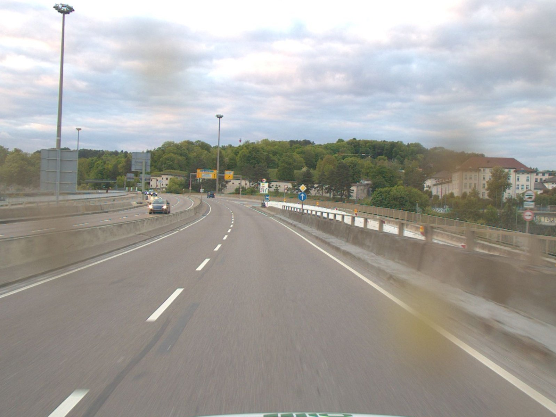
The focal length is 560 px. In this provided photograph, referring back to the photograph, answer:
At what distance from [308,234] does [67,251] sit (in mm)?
14536

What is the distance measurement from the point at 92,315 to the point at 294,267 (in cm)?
707

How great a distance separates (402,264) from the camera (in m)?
13.1

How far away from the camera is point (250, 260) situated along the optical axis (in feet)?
51.8

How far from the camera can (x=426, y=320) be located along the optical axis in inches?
303

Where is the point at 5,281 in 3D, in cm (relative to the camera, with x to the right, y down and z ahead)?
(-507, 130, 1043)

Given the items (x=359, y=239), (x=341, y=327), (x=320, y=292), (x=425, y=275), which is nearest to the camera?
(x=341, y=327)

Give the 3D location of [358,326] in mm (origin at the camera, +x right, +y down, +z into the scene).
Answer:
(1049, 1458, 7284)

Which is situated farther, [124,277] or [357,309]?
[124,277]

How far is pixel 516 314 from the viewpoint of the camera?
7.06 meters

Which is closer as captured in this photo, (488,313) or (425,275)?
(488,313)

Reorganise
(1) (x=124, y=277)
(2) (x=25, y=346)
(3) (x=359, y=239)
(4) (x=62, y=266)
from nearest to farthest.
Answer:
(2) (x=25, y=346) < (1) (x=124, y=277) < (4) (x=62, y=266) < (3) (x=359, y=239)

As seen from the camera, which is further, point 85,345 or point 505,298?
point 505,298

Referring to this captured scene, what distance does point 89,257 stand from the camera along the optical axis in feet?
51.6

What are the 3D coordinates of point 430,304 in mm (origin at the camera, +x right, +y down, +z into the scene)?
(2425, 1453, 8939)

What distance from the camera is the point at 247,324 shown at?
719cm

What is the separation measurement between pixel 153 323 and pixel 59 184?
1804 inches

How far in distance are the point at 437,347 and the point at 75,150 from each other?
48150 millimetres

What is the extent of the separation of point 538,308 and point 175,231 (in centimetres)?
2521

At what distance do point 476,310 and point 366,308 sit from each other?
67.0 inches

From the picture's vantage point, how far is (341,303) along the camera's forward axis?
8.91 metres

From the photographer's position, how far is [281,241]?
23.9 m

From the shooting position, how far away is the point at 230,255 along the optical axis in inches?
678
